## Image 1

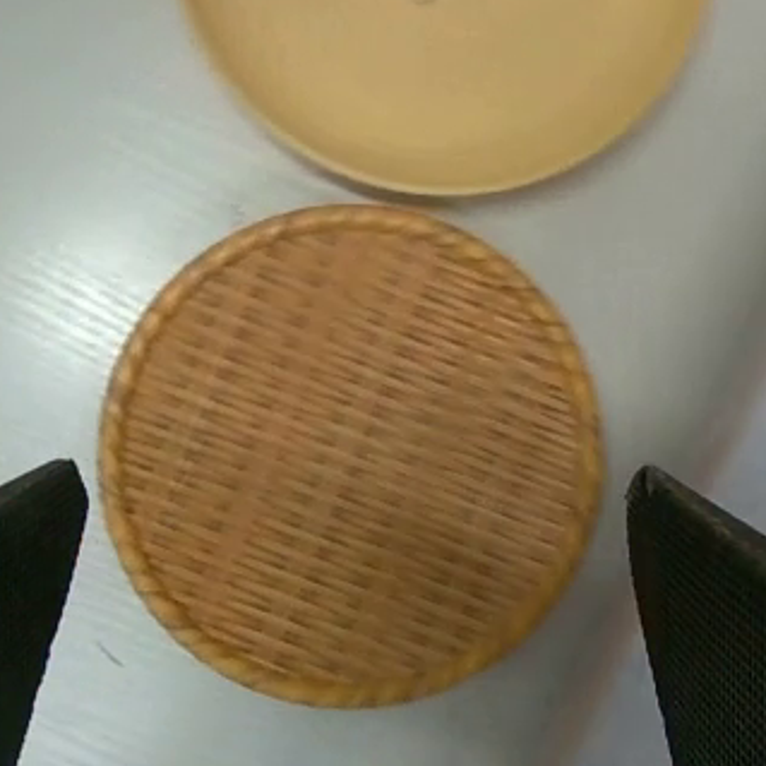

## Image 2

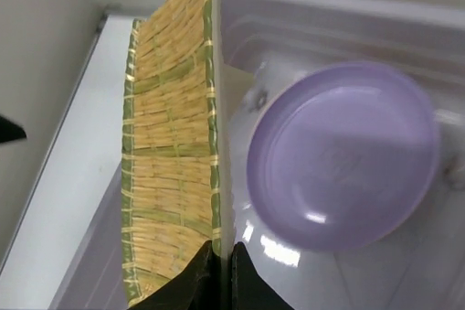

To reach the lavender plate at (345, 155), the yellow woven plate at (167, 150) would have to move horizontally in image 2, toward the right.
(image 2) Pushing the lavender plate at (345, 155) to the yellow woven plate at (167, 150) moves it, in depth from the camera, closer
